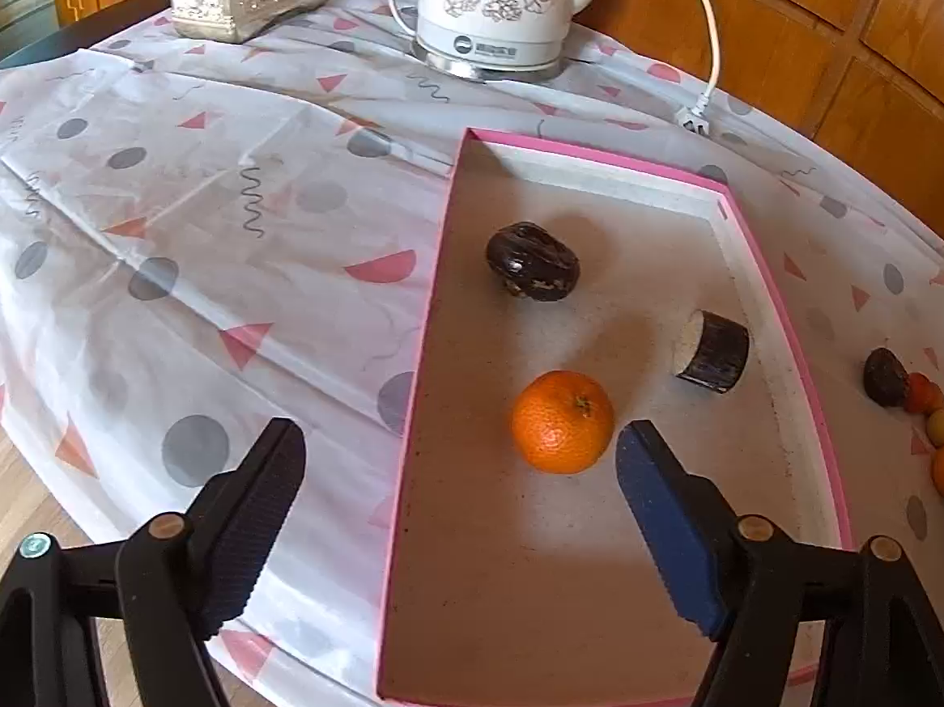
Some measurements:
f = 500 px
If you crop this photo from the top edge downward, is the dark brown fruit at [531, 260] the last of the two to be cut away, compared with the orange at [561, 418]?
A. yes
B. no
B
If the items were numbered upward starting from the bottom of the picture, which of the dark brown fruit at [531, 260] or the orange at [561, 418] gets the smaller number?
A. the orange
B. the dark brown fruit
A
